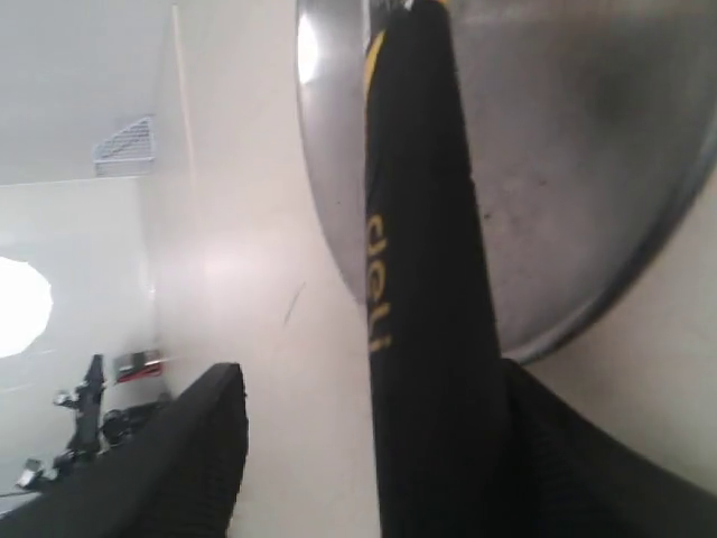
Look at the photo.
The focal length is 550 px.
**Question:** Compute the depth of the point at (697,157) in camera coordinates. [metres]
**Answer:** 0.094 metres

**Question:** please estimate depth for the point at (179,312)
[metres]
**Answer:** 1.056 metres

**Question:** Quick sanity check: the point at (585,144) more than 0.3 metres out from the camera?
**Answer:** no

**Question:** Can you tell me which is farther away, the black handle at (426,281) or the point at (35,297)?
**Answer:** the point at (35,297)

